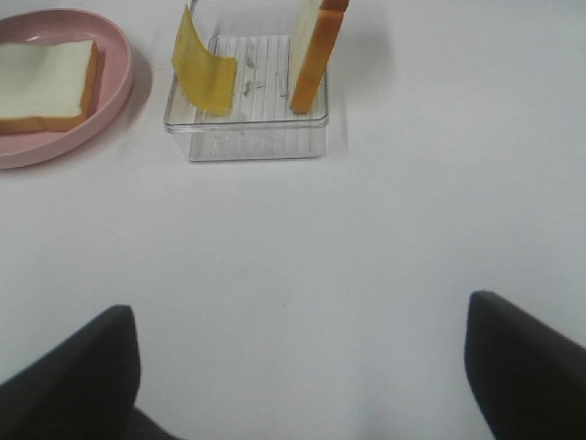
Point column 3, row 191 sits 0.443 m from the camera.
Point column 451, row 310 sits 0.353 m from the camera.
Point column 171, row 347 sits 0.355 m from the camera.
